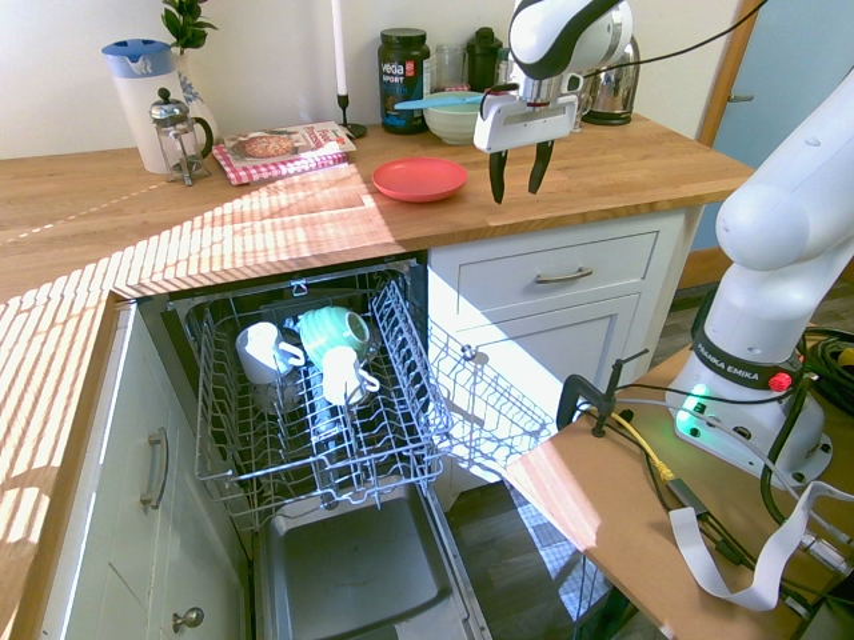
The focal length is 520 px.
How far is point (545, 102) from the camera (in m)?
0.796
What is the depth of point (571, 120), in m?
0.869
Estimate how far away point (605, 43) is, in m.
0.658
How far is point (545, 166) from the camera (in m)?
0.901
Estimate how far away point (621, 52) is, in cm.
69.4
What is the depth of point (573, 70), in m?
0.667
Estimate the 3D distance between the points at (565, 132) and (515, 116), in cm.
12.5
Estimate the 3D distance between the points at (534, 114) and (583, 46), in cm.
18.4
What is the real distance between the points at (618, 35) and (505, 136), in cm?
20.3
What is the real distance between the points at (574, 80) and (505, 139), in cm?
14.2
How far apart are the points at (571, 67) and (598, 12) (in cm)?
8.5
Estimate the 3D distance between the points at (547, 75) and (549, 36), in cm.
4.7
